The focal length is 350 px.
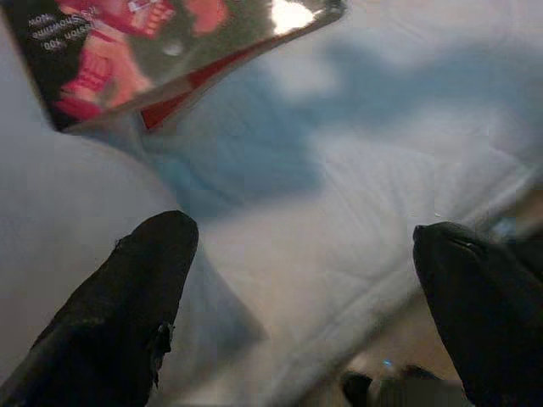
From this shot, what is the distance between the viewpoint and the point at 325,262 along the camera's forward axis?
27.7 cm

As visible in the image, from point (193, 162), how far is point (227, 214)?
0.06m

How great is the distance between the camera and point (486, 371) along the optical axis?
2.73 inches

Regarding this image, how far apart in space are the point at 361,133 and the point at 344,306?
0.490ft

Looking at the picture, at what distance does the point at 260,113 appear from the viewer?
32.9 cm

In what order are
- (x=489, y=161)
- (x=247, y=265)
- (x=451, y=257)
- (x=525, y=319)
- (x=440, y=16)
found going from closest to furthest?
1. (x=525, y=319)
2. (x=451, y=257)
3. (x=247, y=265)
4. (x=489, y=161)
5. (x=440, y=16)

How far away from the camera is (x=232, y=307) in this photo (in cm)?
26.4

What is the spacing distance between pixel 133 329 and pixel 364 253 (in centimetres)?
24.0

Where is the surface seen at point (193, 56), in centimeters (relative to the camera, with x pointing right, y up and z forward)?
(-3.6, 6.5, 15.3)

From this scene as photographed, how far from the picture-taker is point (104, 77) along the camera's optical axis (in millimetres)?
160

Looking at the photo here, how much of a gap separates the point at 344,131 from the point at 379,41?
117 mm

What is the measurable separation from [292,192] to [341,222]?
47 mm

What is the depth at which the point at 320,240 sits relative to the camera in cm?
28.0

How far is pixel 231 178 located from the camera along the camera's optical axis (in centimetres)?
30.4

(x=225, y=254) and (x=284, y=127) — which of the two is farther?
(x=284, y=127)

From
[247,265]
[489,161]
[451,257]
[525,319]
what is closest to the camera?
[525,319]

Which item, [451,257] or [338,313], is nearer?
[451,257]

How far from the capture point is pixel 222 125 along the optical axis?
1.076ft

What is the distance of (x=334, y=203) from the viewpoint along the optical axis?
0.29 meters

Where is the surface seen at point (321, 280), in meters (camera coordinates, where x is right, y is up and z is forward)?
(0.037, -0.060, 0.275)

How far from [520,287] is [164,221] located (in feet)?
0.27

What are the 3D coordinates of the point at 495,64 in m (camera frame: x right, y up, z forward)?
(0.211, 0.134, 0.331)
